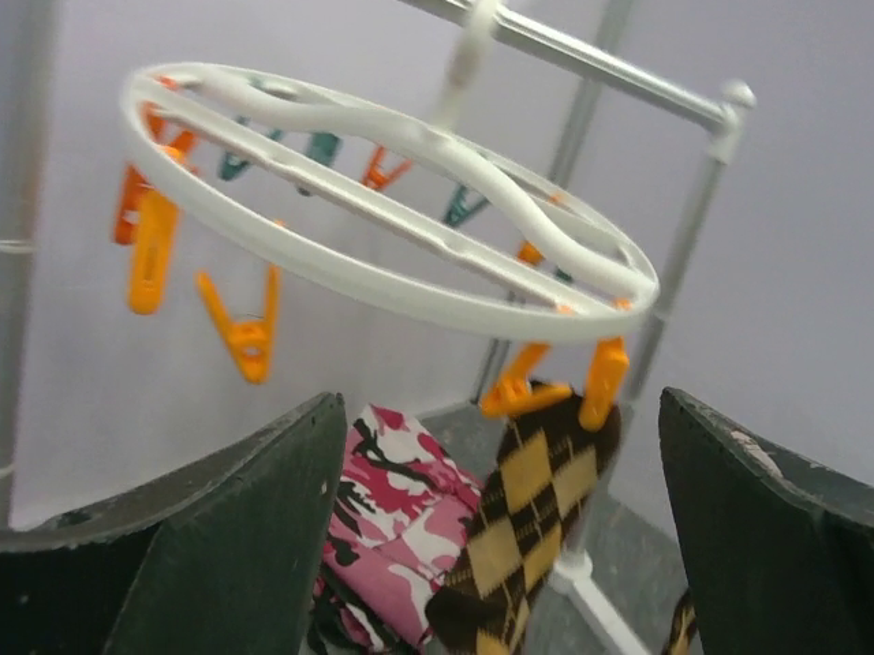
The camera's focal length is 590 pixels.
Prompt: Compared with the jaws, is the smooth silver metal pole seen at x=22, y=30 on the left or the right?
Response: Left.

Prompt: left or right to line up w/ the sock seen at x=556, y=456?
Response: Right.

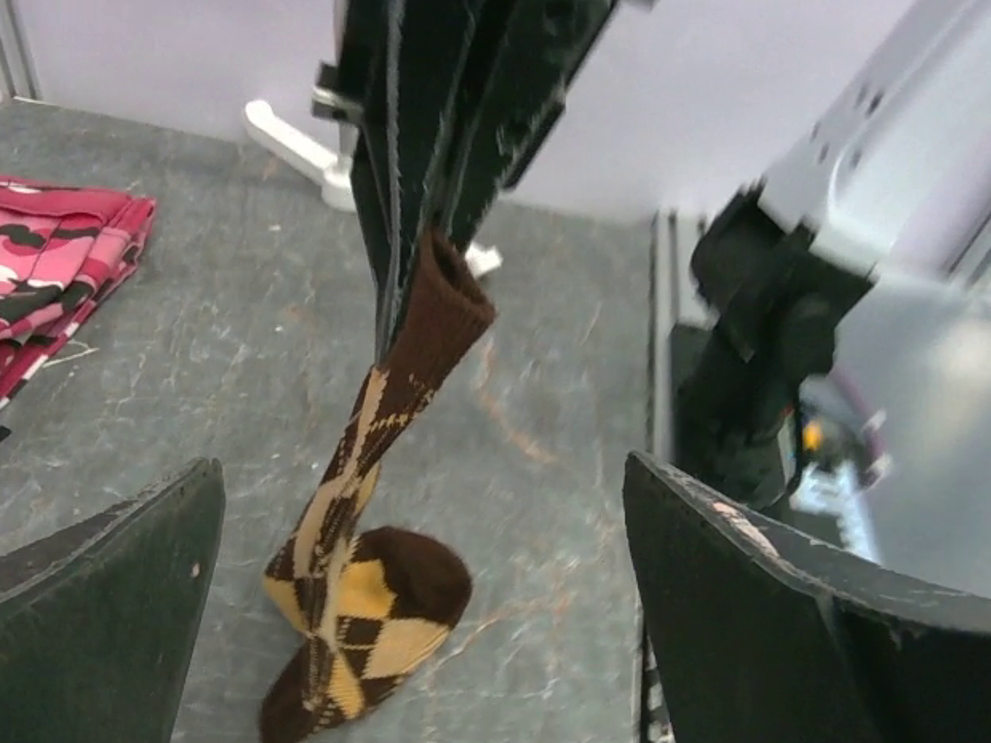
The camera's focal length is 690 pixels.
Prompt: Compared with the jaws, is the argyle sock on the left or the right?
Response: Left.

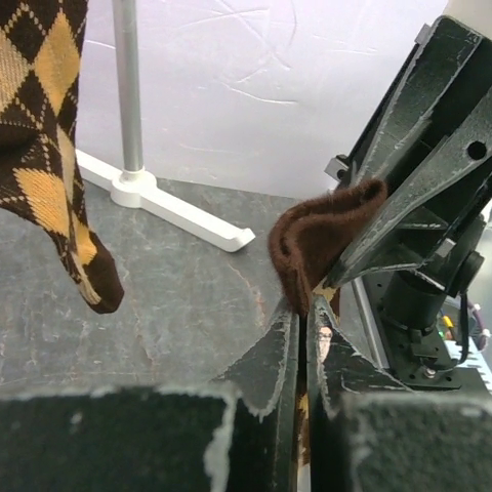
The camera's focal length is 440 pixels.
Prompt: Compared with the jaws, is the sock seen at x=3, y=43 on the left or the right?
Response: Left.

